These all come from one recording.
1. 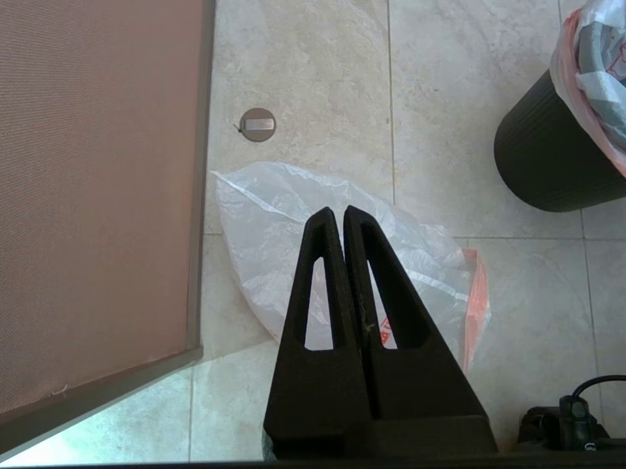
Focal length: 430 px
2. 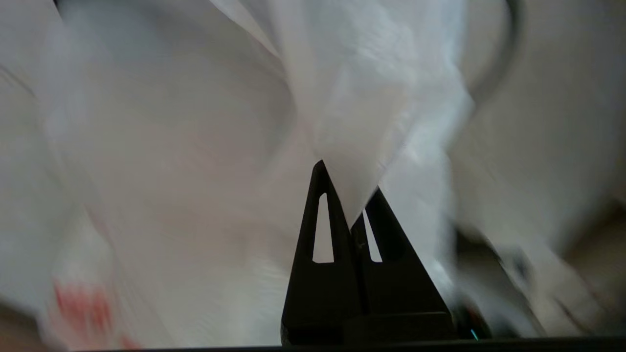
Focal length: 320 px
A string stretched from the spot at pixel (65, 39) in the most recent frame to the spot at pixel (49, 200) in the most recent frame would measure 23.6 cm.
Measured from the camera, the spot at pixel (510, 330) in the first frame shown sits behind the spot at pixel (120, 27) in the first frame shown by 27.4 cm.
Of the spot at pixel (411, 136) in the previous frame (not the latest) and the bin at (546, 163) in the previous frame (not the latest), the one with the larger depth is the spot at pixel (411, 136) in the previous frame (not the latest).
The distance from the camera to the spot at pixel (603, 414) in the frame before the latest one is 64.5 cm.
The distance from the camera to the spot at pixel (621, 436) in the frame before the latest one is 64.0 cm.
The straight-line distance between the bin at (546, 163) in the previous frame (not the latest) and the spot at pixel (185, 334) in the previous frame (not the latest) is 56.2 cm.
